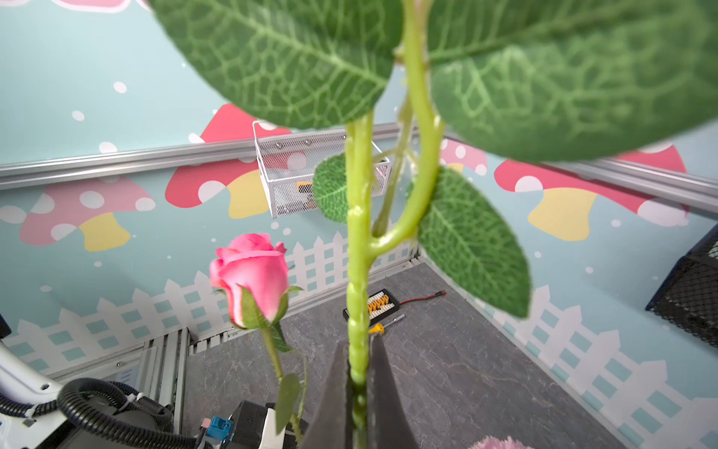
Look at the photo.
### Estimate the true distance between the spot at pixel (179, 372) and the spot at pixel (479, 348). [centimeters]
roughly 68.3 centimeters

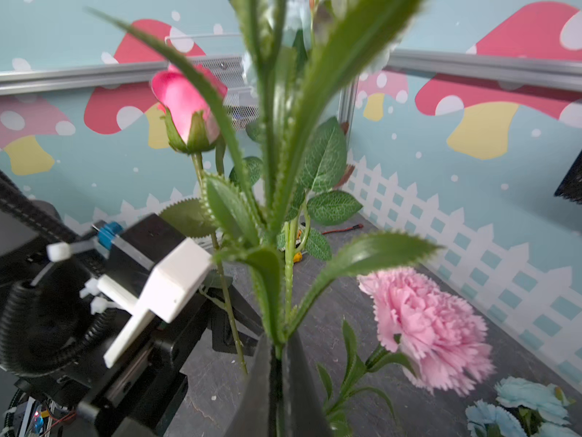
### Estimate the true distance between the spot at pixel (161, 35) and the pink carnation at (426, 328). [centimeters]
roughly 60.6 centimeters

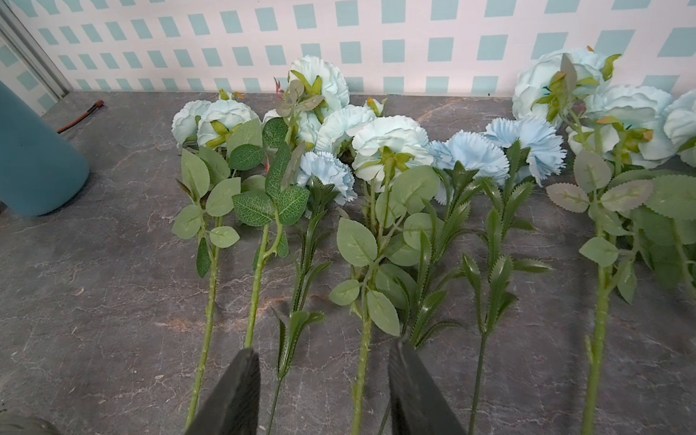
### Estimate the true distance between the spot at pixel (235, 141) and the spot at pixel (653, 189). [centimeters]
roughly 35.0 centimeters

